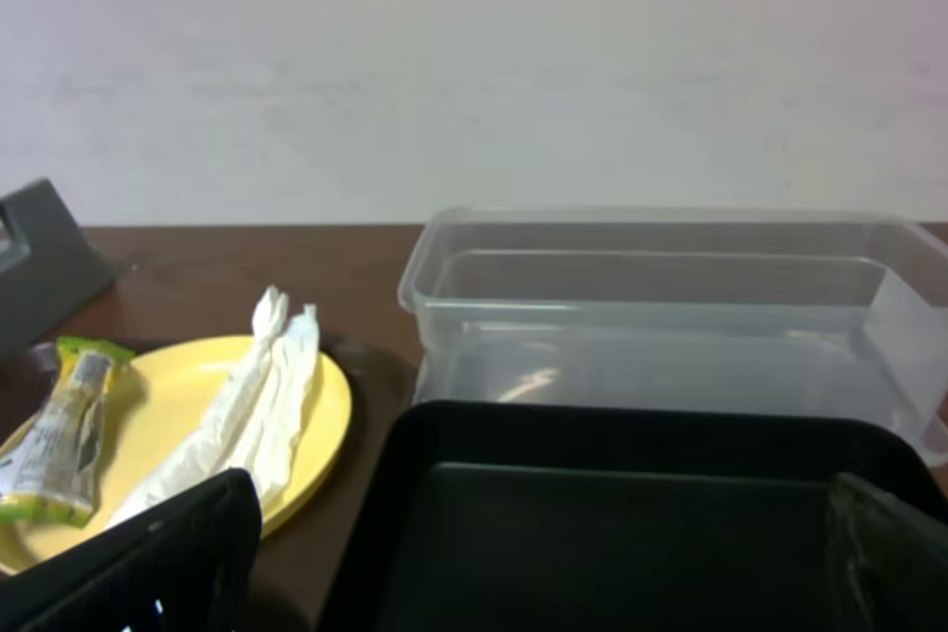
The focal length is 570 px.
1. How far would the fingers have to move in a straight line to touch the yellow plate at x=160, y=401? Round it.
About 14 inches
